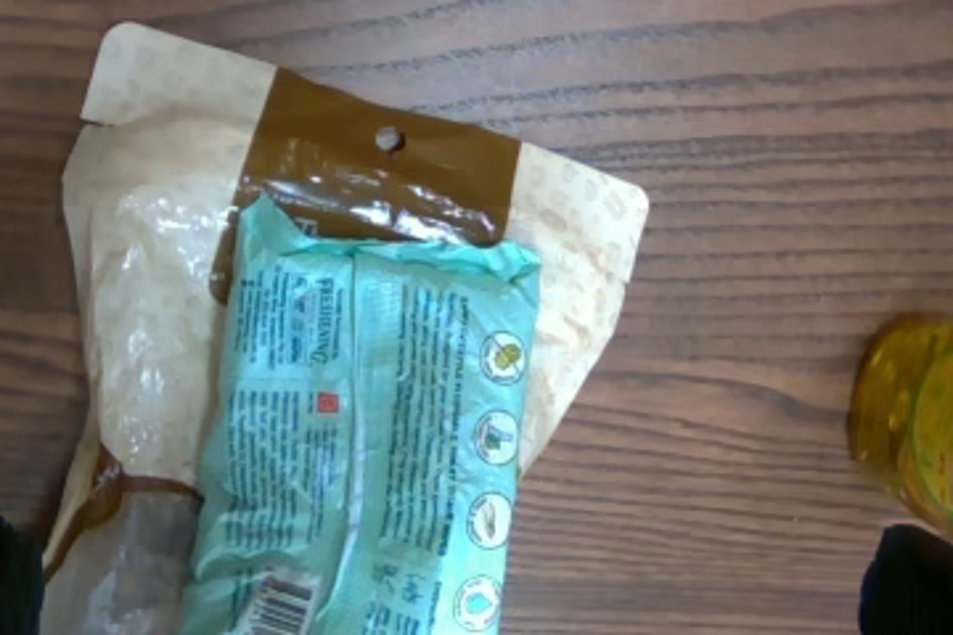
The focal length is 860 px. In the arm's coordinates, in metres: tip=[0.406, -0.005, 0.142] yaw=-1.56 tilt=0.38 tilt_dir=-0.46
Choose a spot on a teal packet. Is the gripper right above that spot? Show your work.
Teal packet: pixel (374, 353)
Going straight down, the gripper lands at: (353, 351)
Error right in the picture ≈ 0.004 m
Error up in the picture ≈ -0.001 m
Picture right, in the arm's axes = (cos(yaw), sin(yaw)) = (cos(-1.56), sin(-1.56)) = (0.011, -1.000)
Picture up, in the arm's axes = (-sin(yaw), cos(yaw)) = (1.000, 0.011)
Move = error right × picture right + error up × picture up = 0.004 × (0.011, -1.000) + (-0.001) × (1.000, 0.011) = (-0.001, -0.004) m
Goal = tip + move = (0.406, -0.005) + (-0.001, -0.004) = (0.405, -0.009) m
Length of the move = √((-0.001)² + (-0.004)²) = 0.004 m
Lined up (within 0.02 m)? 0.004 < 0.02, so yes
